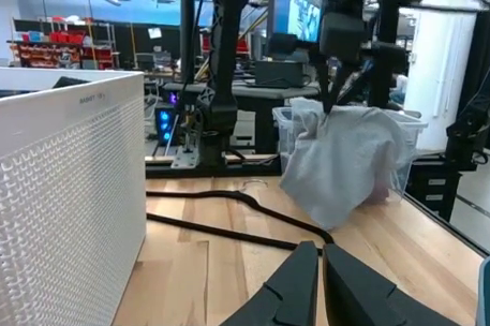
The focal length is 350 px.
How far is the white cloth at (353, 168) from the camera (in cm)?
61.7
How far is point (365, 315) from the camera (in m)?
0.07
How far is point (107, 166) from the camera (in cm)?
29.3
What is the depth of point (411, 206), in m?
0.61
